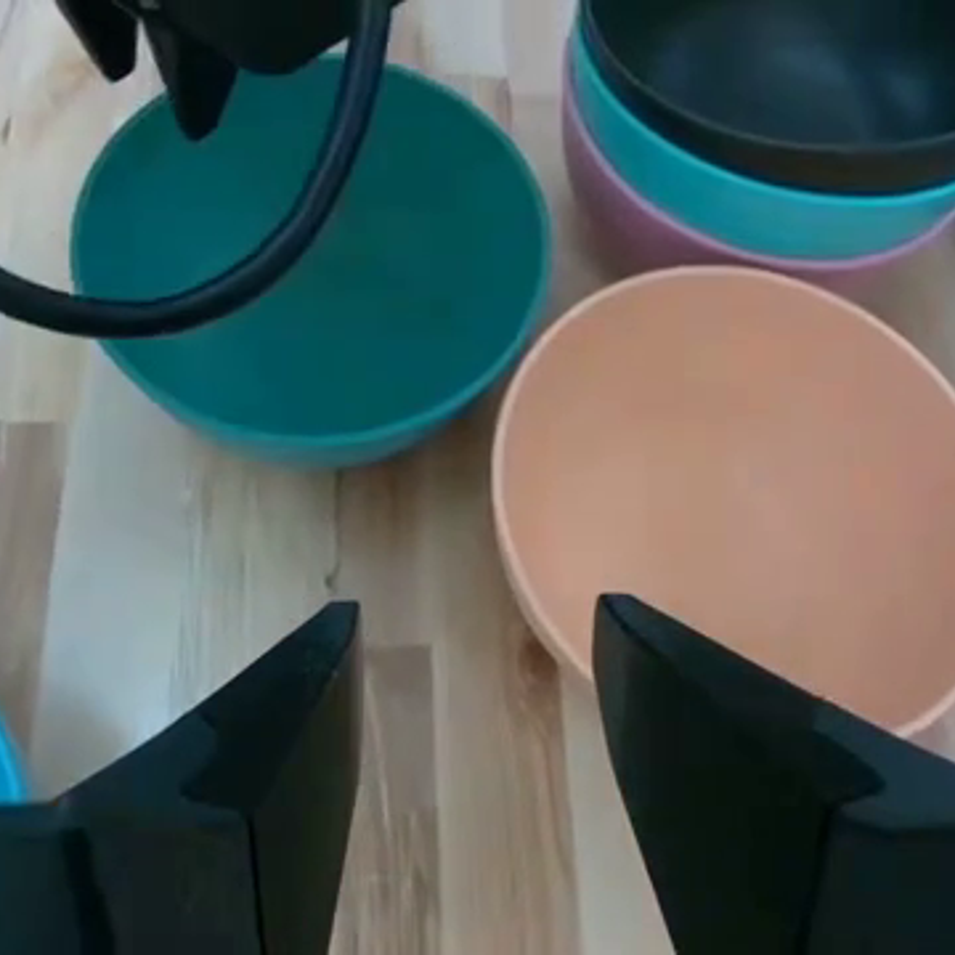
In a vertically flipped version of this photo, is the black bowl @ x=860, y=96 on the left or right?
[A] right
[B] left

A

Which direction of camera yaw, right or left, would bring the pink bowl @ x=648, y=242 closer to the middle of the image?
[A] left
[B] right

B

